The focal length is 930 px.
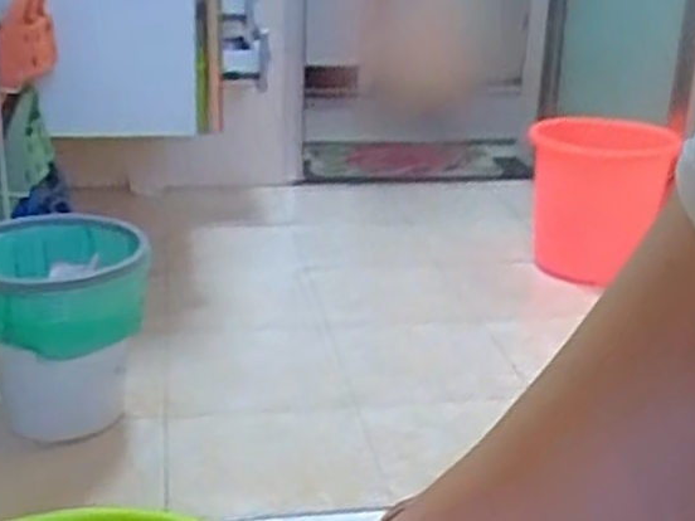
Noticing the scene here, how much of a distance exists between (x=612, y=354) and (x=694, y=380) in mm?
29

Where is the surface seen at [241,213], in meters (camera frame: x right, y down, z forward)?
(-0.297, -0.132, 2.591)

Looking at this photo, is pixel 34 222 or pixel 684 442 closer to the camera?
pixel 684 442

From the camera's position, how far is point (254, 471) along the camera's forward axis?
4.051 feet

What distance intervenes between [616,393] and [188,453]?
105.5 centimetres

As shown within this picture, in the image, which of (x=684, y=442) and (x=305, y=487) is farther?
(x=305, y=487)

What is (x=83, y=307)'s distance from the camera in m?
1.194

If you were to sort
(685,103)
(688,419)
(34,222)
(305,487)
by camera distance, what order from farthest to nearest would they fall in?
(685,103) → (34,222) → (305,487) → (688,419)

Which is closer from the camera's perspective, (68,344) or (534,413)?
(534,413)

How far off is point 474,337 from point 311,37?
140.4 centimetres

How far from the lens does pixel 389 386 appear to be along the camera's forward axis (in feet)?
4.810

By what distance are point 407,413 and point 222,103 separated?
84.8 cm

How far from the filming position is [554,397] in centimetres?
32.5

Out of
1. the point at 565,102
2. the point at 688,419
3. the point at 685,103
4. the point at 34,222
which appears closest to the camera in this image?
the point at 688,419

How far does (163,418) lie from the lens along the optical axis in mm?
1428

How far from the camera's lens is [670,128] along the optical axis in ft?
6.256

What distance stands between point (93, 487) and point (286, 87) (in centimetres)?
141.0

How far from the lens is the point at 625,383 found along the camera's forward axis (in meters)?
0.295

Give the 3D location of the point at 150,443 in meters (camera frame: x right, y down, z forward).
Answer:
(-0.278, 0.259, 1.311)

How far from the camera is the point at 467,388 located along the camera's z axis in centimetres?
152.5

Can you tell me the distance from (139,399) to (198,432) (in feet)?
0.342

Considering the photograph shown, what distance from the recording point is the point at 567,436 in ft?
1.012

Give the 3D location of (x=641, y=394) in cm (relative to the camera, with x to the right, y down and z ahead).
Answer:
(9.2, 4.2, 29.0)
